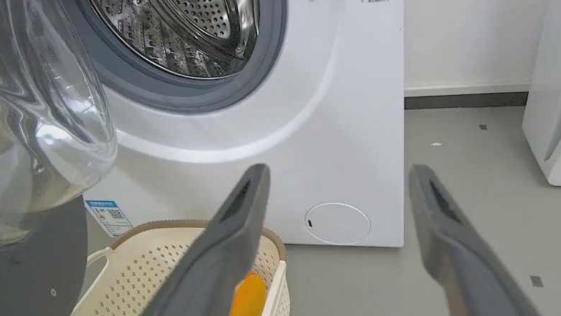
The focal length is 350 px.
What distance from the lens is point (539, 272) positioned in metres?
0.526

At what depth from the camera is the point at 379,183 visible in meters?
0.511

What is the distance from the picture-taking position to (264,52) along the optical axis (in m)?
0.442

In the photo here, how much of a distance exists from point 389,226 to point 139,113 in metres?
0.430

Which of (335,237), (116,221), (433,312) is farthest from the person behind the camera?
(116,221)

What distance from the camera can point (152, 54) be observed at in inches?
30.12

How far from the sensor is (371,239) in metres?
0.597

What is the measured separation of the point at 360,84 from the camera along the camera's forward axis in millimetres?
418

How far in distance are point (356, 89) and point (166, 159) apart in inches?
12.96

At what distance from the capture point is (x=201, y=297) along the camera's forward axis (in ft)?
0.235

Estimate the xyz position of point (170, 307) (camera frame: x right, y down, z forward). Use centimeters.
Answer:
(-2.0, 2.8, 6.8)

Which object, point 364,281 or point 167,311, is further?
point 364,281

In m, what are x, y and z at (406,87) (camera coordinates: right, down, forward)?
(0.351, -0.197, 0.944)

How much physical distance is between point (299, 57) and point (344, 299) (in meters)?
0.398

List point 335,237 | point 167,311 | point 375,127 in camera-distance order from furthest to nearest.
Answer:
point 335,237
point 375,127
point 167,311

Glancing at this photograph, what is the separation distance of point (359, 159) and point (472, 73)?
58.4 centimetres

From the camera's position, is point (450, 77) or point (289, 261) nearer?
point (289, 261)

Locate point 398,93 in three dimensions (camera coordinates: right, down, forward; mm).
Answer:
(142, -79, 412)

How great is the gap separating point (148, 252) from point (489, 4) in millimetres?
883

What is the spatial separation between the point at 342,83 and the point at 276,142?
5.42 inches

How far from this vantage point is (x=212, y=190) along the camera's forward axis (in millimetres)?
609

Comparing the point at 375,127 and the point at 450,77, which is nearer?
the point at 375,127

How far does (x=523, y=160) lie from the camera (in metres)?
0.725
